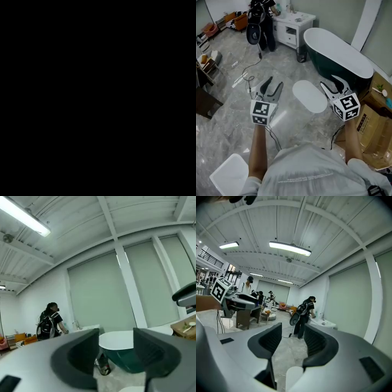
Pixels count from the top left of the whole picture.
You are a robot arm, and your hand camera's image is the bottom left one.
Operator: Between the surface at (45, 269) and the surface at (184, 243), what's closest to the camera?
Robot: surface at (184, 243)
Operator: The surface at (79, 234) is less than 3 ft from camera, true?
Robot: no
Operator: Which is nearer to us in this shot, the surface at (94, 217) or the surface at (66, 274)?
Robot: surface at (94, 217)
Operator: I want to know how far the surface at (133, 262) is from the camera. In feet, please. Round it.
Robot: 6
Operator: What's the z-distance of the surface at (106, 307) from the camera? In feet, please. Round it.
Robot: 7
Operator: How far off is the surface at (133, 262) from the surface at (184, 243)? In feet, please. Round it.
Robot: 6
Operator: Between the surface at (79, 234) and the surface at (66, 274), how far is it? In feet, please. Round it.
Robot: 4
